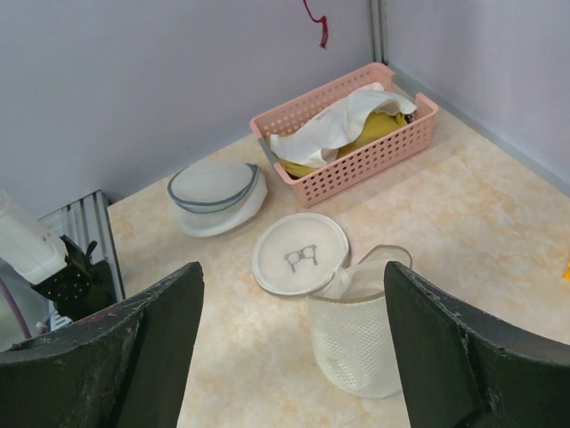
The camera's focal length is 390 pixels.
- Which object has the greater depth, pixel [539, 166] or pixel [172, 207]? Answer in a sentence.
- Pixel [172, 207] lies farther out.
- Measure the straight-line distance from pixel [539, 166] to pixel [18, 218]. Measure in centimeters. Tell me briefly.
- Roughly 78.8cm.
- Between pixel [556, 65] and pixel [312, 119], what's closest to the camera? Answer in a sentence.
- Pixel [556, 65] is the nearer one.
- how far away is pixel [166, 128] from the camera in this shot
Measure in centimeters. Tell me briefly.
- About 84.4cm.
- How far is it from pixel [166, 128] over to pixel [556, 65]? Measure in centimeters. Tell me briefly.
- Straight line: 71.8cm.
